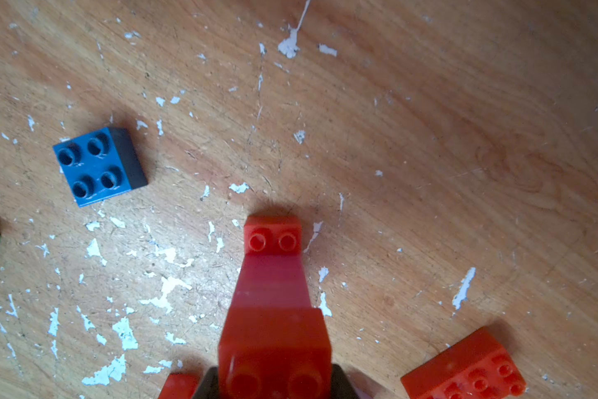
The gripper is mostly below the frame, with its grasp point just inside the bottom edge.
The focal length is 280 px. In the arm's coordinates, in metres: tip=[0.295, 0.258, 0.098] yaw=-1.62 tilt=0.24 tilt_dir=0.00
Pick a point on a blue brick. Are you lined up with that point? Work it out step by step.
Blue brick: pixel (102, 169)
Spot straight below the gripper: (276, 381)
Error right in the image ≈ -0.091 m
Error up in the image ≈ 0.063 m
Image right, in the arm's axes = (cos(yaw), sin(yaw)) = (cos(-1.62), sin(-1.62)) = (-0.049, -0.999)
Image up, in the arm's axes = (-sin(yaw), cos(yaw)) = (0.999, -0.049)
Move = error right * image right + error up * image up = -0.091 * (-0.049, -0.999) + 0.063 * (0.999, -0.049) = (0.067, 0.088) m
New position = tip + move = (0.295, 0.258) + (0.067, 0.088) = (0.362, 0.346) m
Distance to move = sqrt(0.067^2 + 0.088^2) = 0.111 m
Lined up (within 0.02 m)? 0.111 >= 0.02, so no
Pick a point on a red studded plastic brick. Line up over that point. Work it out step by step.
Red studded plastic brick: pixel (460, 384)
Spot straight below the gripper: (276, 381)
Error right in the image ≈ 0.115 m
Error up in the image ≈ -0.060 m
Image right, in the arm's axes = (cos(yaw), sin(yaw)) = (cos(-1.62), sin(-1.62)) = (-0.049, -0.999)
Image up, in the arm's axes = (-sin(yaw), cos(yaw)) = (0.999, -0.049)
Move = error right * image right + error up * image up = 0.115 * (-0.049, -0.999) + (-0.060) * (0.999, -0.049) = (-0.066, -0.112) m
New position = tip + move = (0.295, 0.258) + (-0.066, -0.112) = (0.229, 0.146) m
Distance to move = sqrt((-0.066)^2 + (-0.112)^2) = 0.130 m
Lined up to begin with (within 0.02 m)? 0.130 >= 0.02, so no
